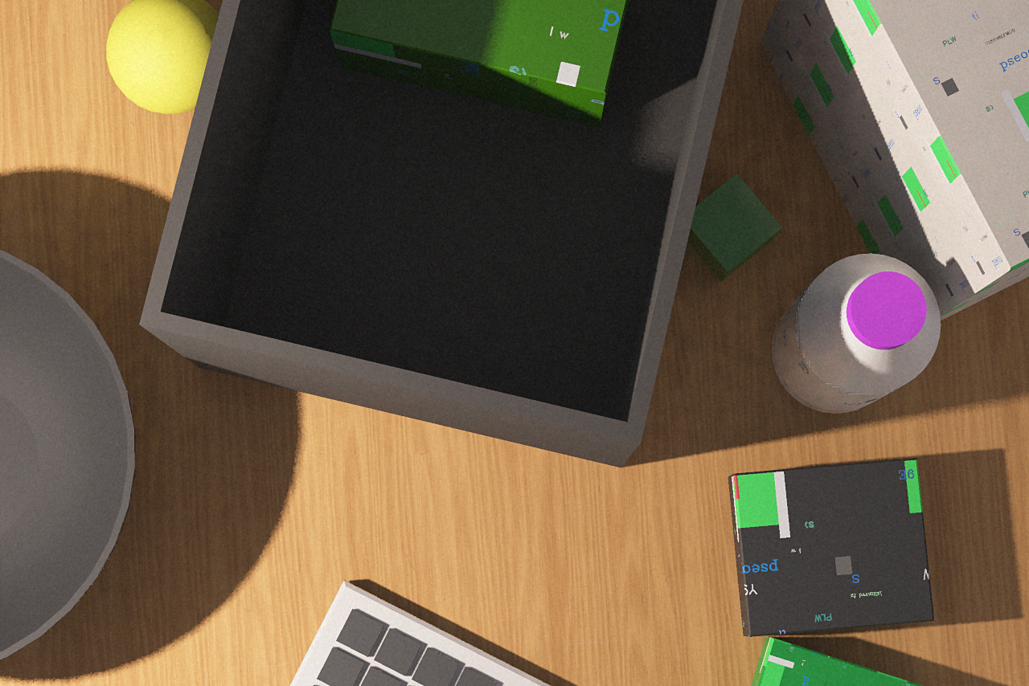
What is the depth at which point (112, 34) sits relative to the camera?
3.386ft

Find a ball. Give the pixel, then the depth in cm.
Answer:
(161, 52), 101.8 cm

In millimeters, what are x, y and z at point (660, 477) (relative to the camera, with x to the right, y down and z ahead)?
(67, 62, 1053)

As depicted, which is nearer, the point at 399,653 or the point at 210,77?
the point at 210,77

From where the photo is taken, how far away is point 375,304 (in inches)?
41.70

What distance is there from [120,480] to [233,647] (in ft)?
0.32

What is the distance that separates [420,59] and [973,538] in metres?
0.33

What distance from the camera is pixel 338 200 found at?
3.493 feet

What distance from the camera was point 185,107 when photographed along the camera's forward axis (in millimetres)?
1040

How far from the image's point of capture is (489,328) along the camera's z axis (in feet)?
3.47

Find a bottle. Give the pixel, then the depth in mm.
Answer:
(856,333), 912 mm

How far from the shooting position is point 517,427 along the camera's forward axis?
37.71 inches

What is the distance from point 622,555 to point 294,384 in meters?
0.17

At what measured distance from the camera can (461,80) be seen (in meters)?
1.04

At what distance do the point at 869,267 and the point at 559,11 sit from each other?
0.18m

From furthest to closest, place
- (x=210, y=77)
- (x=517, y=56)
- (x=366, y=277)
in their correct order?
(x=366, y=277) > (x=517, y=56) > (x=210, y=77)

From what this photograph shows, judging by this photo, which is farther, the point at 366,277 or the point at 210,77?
the point at 366,277

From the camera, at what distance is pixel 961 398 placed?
1057mm

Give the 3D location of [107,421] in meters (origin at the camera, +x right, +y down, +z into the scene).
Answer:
(-0.182, 0.035, 1.023)
